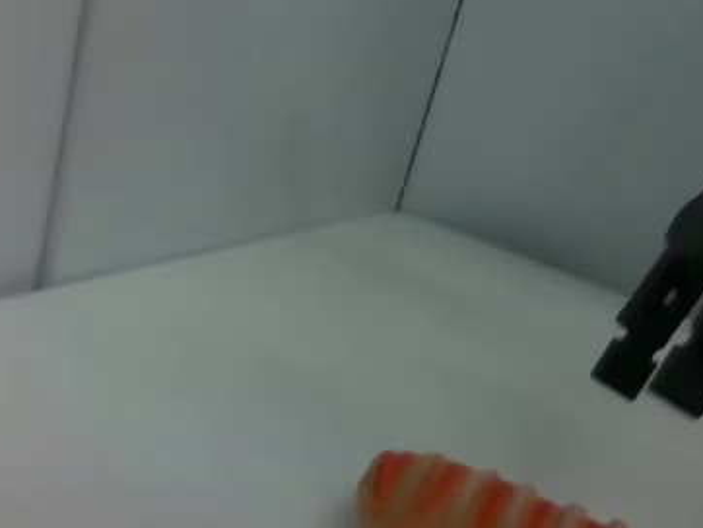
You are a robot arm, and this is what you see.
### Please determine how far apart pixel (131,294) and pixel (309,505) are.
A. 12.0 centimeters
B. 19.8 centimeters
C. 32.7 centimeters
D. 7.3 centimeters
B

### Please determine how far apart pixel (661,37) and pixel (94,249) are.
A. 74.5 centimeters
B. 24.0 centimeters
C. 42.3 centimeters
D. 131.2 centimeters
C

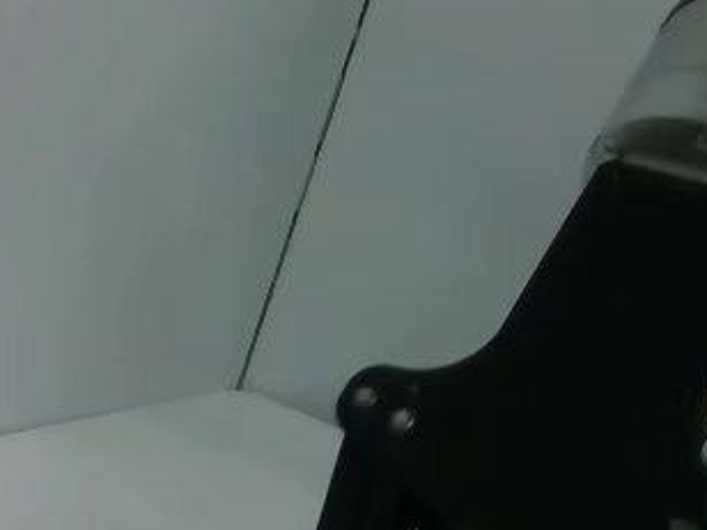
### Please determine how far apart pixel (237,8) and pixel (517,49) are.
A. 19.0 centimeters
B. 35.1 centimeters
A

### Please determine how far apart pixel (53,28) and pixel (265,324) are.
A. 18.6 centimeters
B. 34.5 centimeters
B

